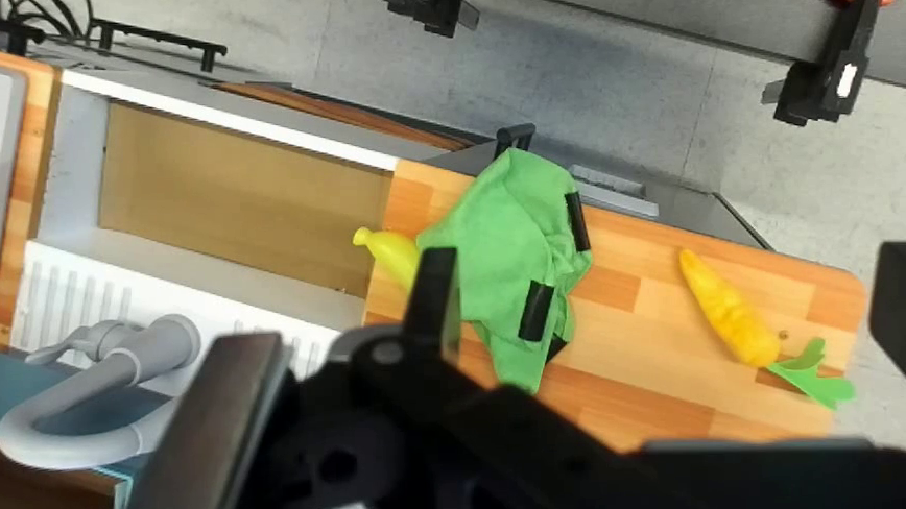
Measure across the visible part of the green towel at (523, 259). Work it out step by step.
True span ≈ 14.6 cm
Edge pixels: (475, 180), (571, 337)
Span in the image = √((571 - 475)² + (337 - 180)²) = 184 px
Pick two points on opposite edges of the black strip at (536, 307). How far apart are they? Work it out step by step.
True span ≈ 4.5 cm
Edge pixels: (529, 340), (542, 284)
Span in the image = √((542 - 529)² + (340 - 284)²) = 57 px
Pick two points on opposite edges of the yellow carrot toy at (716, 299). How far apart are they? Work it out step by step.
True span ≈ 10.3 cm
Edge pixels: (680, 258), (772, 363)
Span in the image = √((772 - 680)² + (363 - 258)²) = 140 px
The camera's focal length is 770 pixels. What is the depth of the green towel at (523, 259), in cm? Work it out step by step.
Distance from the camera = focal length · true span / span in the image = 770 · 14.6 / 184 = 61.1 cm
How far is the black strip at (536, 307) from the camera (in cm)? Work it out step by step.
Distance from the camera = focal length · true span / span in the image = 770 · 4.5 / 57 = 60.8 cm
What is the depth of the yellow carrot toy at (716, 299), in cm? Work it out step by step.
Distance from the camera = focal length · true span / span in the image = 770 · 10.3 / 140 = 56.7 cm
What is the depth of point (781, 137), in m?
1.13
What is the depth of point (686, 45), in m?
1.13
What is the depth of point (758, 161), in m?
1.14
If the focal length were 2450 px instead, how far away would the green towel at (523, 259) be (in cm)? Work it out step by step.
Distance from the camera = focal length · true span / span in the image = 2450 · 14.6 / 184 = 194.4 cm
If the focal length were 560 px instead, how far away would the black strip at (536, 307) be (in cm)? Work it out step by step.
Distance from the camera = focal length · true span / span in the image = 560 · 4.5 / 57 = 44.2 cm
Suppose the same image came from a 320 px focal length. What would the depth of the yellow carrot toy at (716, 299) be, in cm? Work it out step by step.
Distance from the camera = focal length · true span / span in the image = 320 · 10.3 / 140 = 23.5 cm
